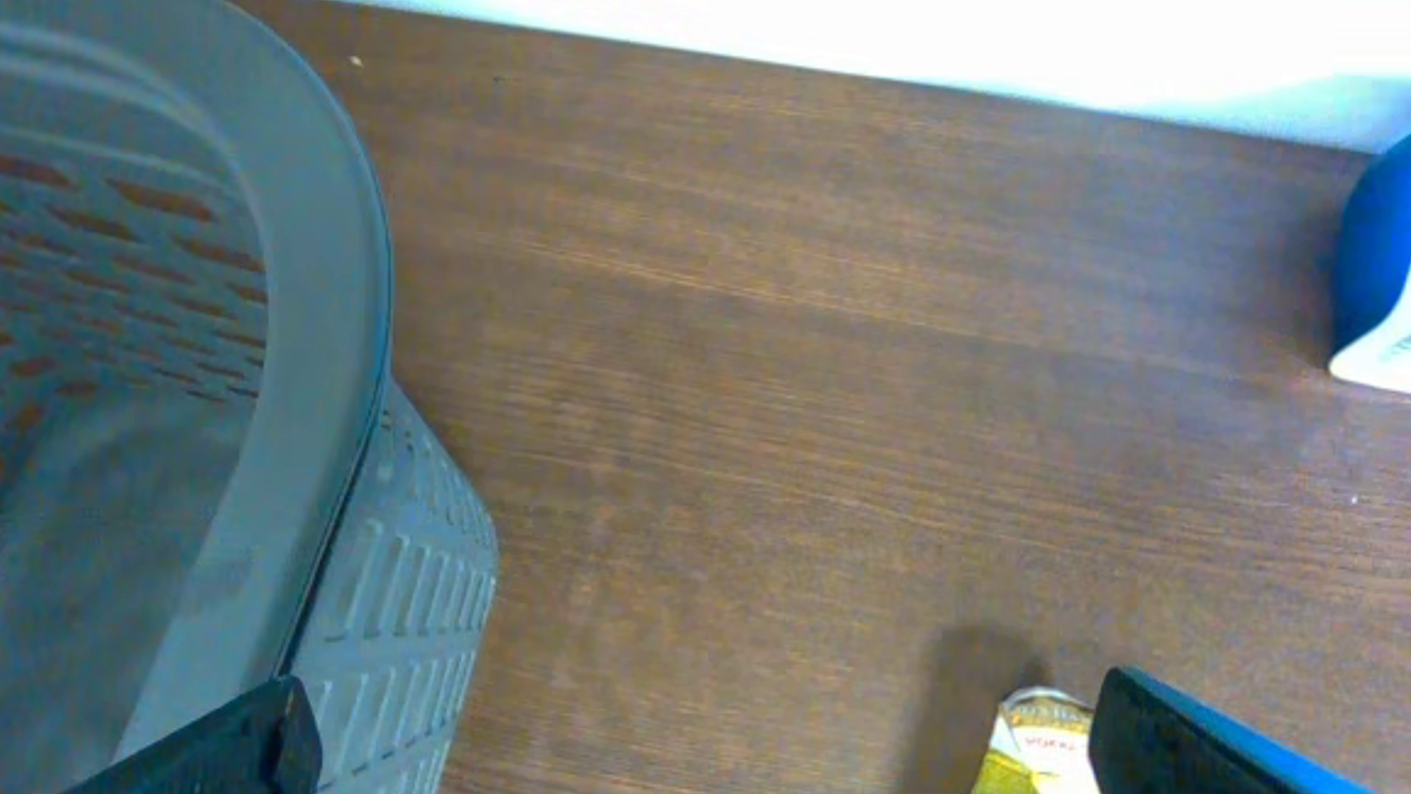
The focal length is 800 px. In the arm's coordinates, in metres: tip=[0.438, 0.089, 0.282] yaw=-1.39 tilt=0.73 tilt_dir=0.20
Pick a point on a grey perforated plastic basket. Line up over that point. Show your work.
Grey perforated plastic basket: at (103, 98)
Going straight down, the gripper lands at: (717, 677)
Offset right in the image ≈ -0.131 m
Offset up in the image ≈ 0.122 m
Image right, in the arm's axes = (cos(yaw), sin(yaw)) = (cos(-1.39), sin(-1.39)) = (0.180, -0.984)
Image up, in the arm's axes = (-sin(yaw), cos(yaw)) = (0.984, 0.180)
Move = offset right × image right + offset up × image up = -0.131 × (0.180, -0.984) + 0.122 × (0.984, 0.180) = (0.096, 0.151) m
Goal = tip + move = (0.438, 0.089) + (0.096, 0.151) = (0.534, 0.240) m
Length of the move = √(0.096² + 0.151²) = 0.179 m
Lined up before moving (within 0.02 m)? 0.179 ≥ 0.02, so no
